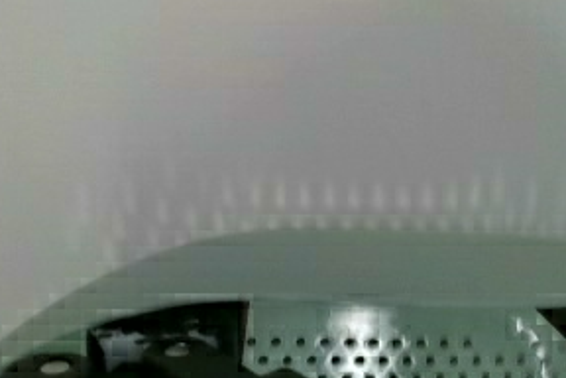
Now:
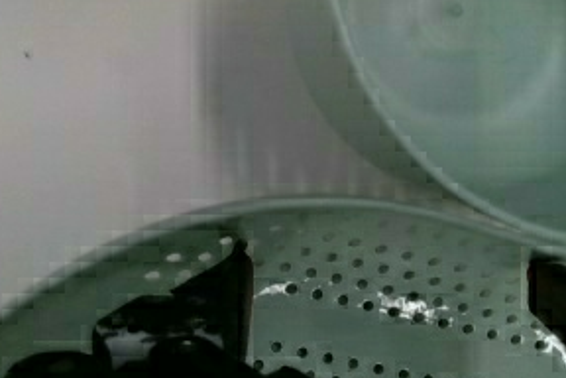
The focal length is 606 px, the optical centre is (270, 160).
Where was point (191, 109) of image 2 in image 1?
out of view
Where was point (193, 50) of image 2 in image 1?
out of view
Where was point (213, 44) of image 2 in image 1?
out of view
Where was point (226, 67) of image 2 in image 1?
out of view
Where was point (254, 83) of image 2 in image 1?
out of view
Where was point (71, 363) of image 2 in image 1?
on the gripper
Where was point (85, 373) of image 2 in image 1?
on the gripper
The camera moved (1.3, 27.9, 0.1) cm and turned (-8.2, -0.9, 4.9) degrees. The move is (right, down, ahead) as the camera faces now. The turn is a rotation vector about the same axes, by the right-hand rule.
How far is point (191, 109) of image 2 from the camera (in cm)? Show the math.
In image 1: out of view, so can't triangulate
Depth ≈ 21.1 cm
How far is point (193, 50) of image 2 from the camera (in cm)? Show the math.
In image 1: out of view, so can't triangulate
Depth ≈ 21.2 cm
